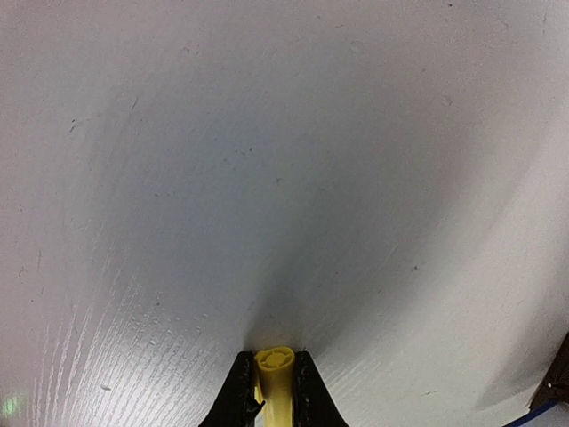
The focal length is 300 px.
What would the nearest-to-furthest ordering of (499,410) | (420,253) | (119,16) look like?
(119,16) → (420,253) → (499,410)

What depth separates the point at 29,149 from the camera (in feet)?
0.235

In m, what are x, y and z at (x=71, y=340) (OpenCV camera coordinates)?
(-0.081, 0.052, 0.093)

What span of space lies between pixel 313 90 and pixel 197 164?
1.39 inches

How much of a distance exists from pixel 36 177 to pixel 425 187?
0.391ft

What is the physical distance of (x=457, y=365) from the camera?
10.6cm

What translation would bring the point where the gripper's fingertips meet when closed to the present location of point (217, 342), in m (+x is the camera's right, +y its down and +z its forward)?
(-0.020, -0.007, 0.000)

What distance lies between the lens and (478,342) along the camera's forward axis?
10.3 centimetres

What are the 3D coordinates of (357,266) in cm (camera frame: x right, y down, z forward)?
(2.4, 1.7, 8.7)

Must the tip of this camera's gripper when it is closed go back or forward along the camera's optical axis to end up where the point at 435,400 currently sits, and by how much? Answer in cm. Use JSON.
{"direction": "forward", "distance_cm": 1.9}

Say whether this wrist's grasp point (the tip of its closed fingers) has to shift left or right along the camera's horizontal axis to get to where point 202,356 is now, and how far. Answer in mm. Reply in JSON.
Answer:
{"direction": "left", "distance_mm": 27}

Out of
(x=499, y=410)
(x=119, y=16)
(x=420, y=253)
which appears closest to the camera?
(x=119, y=16)

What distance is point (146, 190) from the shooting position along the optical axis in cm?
7.8

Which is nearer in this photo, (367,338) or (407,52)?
(407,52)

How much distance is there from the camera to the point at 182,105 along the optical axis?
72 millimetres

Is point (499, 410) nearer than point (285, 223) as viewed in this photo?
No

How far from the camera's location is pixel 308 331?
0.093 metres

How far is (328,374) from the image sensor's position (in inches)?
3.95

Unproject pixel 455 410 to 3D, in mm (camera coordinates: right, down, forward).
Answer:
(97, 109, 119)

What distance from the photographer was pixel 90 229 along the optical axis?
8.0 cm

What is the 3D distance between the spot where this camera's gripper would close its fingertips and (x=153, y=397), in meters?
0.059

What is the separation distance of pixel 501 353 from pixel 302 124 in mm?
142

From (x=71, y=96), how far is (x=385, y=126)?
0.088m

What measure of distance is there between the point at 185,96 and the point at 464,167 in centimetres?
8.3

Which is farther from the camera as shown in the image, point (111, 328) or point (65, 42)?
point (111, 328)

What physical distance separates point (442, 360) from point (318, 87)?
11.6cm

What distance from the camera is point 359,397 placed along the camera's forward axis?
0.106 m
